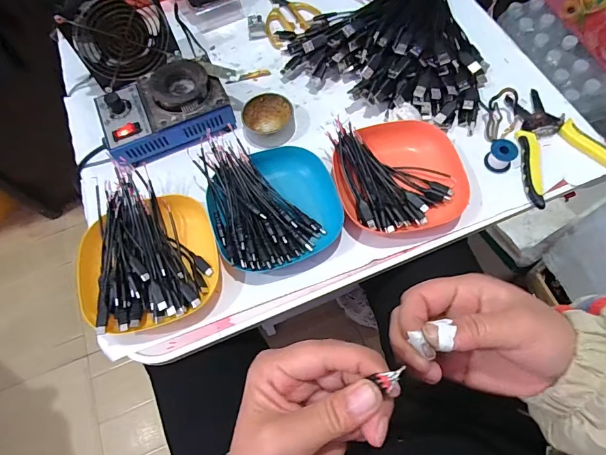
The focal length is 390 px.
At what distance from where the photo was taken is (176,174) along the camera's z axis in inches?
18.77

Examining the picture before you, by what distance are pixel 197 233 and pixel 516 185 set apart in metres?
0.366

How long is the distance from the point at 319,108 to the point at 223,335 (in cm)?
30.4

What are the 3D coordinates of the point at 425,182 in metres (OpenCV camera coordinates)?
(0.140, -0.051, 0.441)

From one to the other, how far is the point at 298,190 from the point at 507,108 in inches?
11.28

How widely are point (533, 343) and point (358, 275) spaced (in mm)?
203

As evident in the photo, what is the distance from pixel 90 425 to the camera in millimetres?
883

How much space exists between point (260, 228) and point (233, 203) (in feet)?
0.135

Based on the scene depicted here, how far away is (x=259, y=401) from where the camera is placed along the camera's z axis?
0.720 feet

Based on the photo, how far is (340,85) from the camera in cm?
52.4

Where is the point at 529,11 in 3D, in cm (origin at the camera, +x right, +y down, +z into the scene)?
(57.4, -54.6, 97.0)

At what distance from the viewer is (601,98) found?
0.845 m

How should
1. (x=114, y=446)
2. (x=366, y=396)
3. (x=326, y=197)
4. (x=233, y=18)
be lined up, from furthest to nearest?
(x=114, y=446) > (x=233, y=18) > (x=326, y=197) > (x=366, y=396)

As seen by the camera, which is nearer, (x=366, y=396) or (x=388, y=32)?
(x=366, y=396)

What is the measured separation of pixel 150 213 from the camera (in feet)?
1.403

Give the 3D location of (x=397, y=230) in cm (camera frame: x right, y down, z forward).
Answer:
(10.3, 0.3, 42.0)

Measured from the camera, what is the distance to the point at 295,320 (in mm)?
907

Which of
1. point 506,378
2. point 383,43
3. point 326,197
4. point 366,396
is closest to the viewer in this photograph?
point 366,396

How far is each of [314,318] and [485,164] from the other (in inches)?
22.26

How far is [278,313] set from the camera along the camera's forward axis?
41.6cm

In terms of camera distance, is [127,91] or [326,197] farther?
[127,91]

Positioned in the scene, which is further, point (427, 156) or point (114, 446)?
point (114, 446)

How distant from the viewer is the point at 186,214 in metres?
0.447
